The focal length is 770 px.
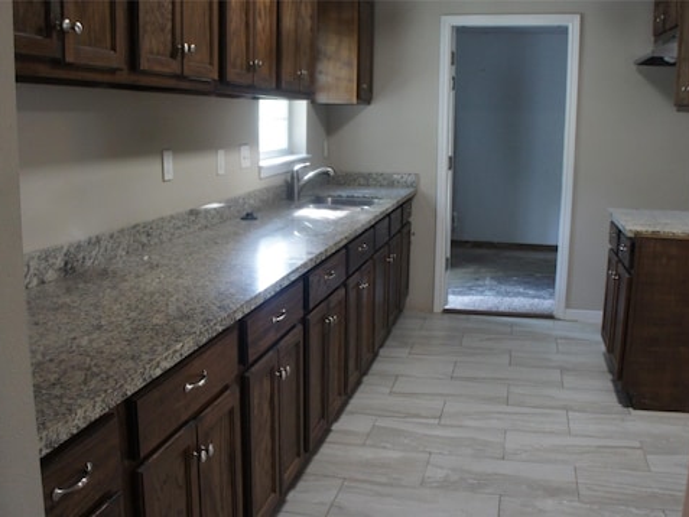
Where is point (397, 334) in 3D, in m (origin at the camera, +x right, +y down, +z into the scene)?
(0.34, 0.48, 4.89)

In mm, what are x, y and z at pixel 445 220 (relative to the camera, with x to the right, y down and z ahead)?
(704, -266, 5339)

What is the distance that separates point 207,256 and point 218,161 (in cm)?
90

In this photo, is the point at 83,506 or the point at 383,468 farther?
the point at 383,468

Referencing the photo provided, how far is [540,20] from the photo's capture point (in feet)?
16.2

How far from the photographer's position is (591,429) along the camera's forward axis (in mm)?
3420

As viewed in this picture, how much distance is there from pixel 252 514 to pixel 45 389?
1047mm

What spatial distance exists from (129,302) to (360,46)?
10.5 feet

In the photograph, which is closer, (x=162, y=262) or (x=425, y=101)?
(x=162, y=262)

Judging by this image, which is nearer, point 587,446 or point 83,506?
point 83,506

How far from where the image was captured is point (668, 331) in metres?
3.56

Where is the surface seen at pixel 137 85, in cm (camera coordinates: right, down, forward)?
(-59, -49, 221)

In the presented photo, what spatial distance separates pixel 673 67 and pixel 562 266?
1448 mm

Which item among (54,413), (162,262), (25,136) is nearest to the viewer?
(54,413)

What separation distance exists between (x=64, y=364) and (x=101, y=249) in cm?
106

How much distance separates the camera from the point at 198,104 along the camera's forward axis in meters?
3.27

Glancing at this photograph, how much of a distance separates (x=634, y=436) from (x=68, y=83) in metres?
2.69

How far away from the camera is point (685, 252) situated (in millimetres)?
3451

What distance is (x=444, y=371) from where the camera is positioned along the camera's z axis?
4.18 m

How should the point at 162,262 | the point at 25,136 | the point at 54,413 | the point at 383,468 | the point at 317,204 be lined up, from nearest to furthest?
the point at 54,413, the point at 25,136, the point at 162,262, the point at 383,468, the point at 317,204

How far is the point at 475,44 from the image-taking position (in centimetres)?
758

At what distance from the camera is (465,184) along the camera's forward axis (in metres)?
7.92

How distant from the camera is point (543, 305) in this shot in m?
5.67
